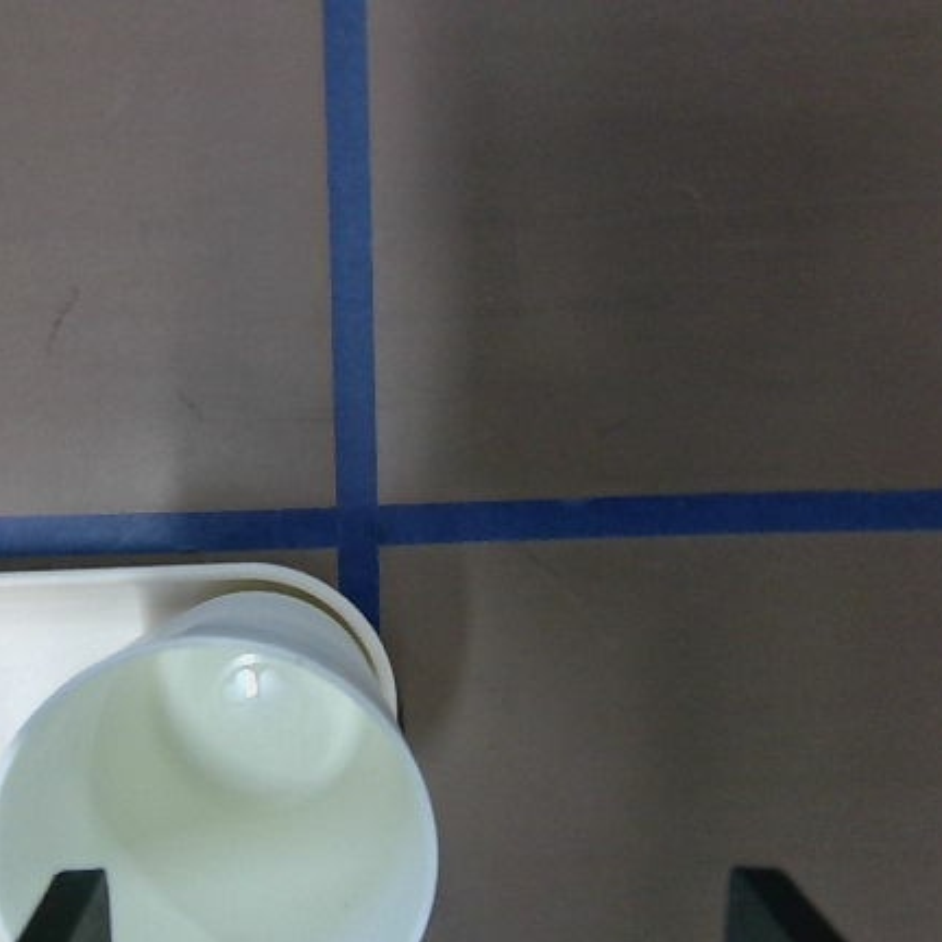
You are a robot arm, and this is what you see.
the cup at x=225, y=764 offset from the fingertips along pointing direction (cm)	9.2
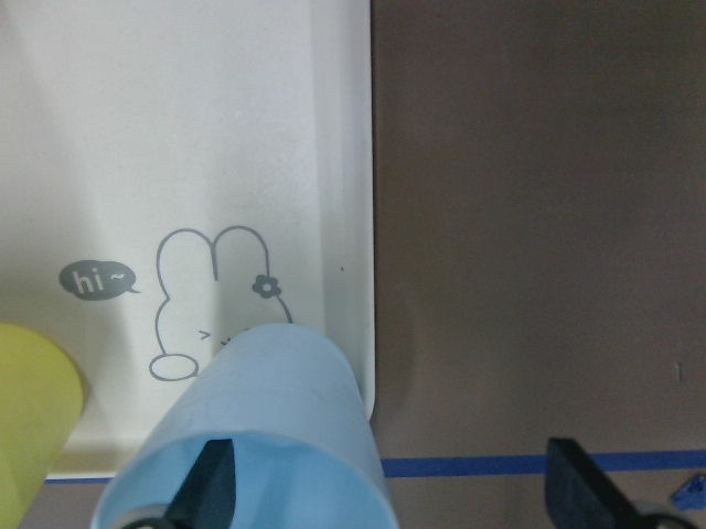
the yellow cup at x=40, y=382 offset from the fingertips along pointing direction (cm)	1.5
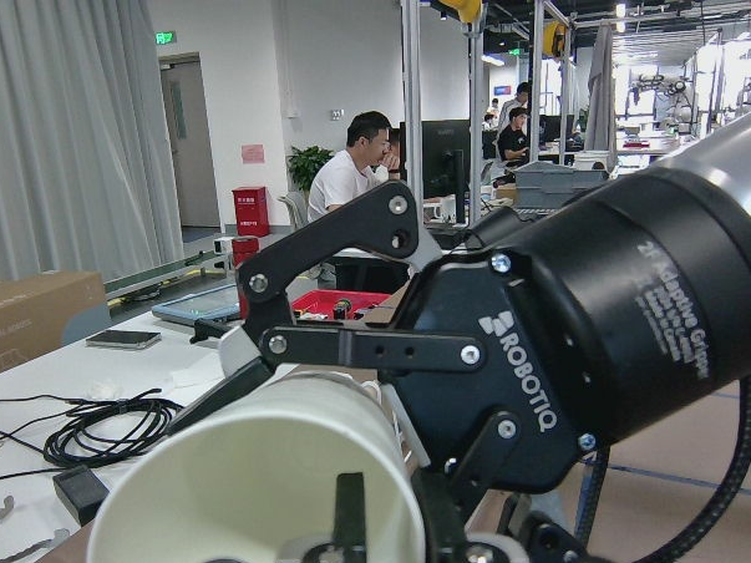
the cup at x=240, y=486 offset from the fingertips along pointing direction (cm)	3.3
